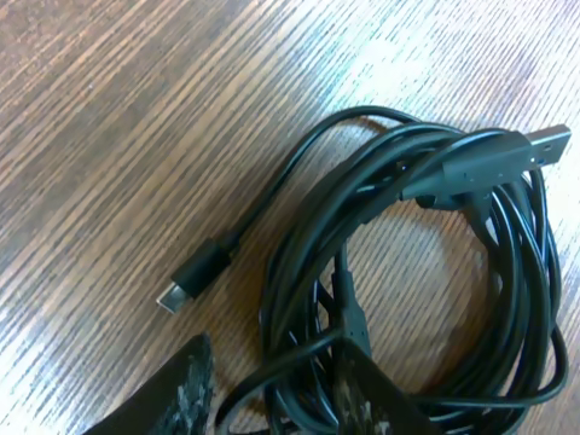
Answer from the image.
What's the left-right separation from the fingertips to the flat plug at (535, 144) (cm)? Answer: 7.7 cm to the right
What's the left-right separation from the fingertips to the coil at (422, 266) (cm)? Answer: 5.2 cm to the right
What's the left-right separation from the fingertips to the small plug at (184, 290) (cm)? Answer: 2.6 cm to the left
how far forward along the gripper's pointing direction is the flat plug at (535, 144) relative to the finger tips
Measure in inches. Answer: 1.6 in
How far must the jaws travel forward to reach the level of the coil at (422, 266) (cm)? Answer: 4.7 cm
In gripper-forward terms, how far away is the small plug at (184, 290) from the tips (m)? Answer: 0.020 m
